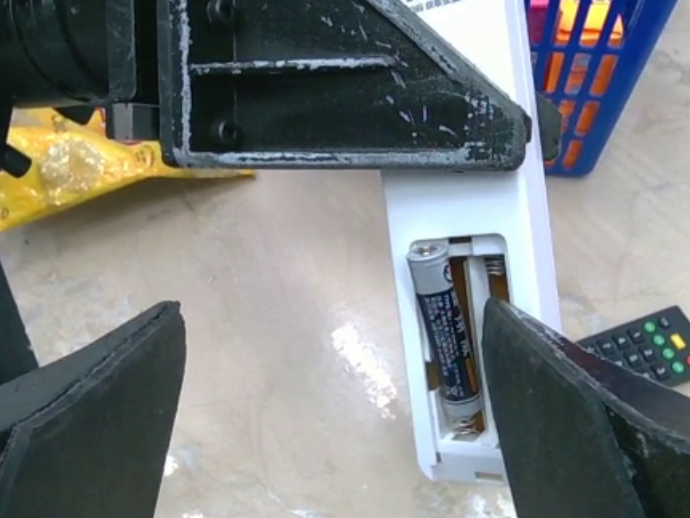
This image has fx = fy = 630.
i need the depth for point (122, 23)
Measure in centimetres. 15.6
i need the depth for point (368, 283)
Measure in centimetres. 47.0
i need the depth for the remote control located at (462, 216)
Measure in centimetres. 14.5
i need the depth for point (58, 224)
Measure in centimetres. 54.2
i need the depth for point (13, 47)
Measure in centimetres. 19.8
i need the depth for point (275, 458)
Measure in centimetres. 41.0
